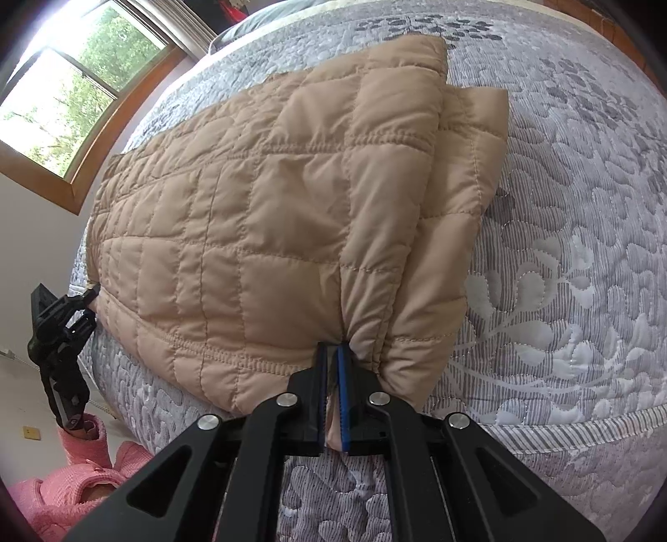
- the surface at (447, 290) depth estimate: 9.2 centimetres.
- the surface at (149, 226) camera distance: 15.1 centimetres.
- the surface at (181, 167) compared to the surface at (206, 85), nearer: The surface at (181, 167).
- nearer item, the surface at (219, 300) vs the surface at (521, 313): The surface at (521, 313).
- measured depth of the surface at (517, 193): 10.6 centimetres.
- range the surface at (149, 226) to the surface at (447, 290): 19.6 centimetres.
- real distance the surface at (206, 85) to the surface at (181, 167): 39.8 centimetres.
